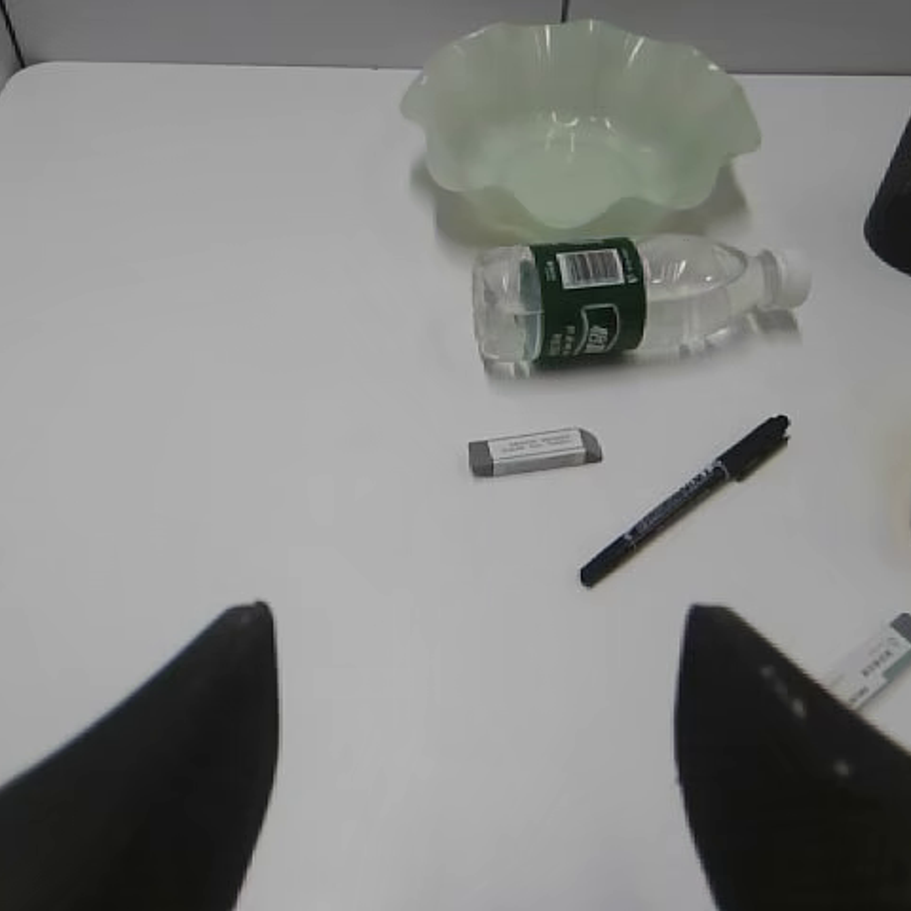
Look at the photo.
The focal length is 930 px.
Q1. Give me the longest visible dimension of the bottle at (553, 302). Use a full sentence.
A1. In the real world, the longest dimension of the bottle at (553, 302) is about 17.5 cm.

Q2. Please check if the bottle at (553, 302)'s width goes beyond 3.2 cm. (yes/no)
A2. Yes.

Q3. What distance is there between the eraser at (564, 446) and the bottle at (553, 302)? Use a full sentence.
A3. As the crow flies, the eraser at (564, 446) to the bottle at (553, 302) is 7.1 cm.

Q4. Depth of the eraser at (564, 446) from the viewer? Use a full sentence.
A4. The z-distance from the camera to the eraser at (564, 446) is 44.5 cm.

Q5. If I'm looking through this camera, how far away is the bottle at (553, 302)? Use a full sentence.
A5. The distance from the camera to the bottle at (553, 302) is 45.6 cm.

